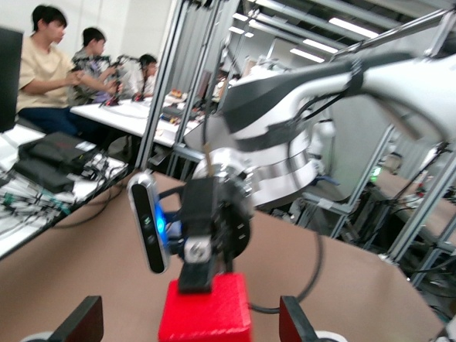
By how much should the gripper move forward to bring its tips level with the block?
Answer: 3.3 inches
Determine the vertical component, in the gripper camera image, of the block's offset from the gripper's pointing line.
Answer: 2.3 inches down
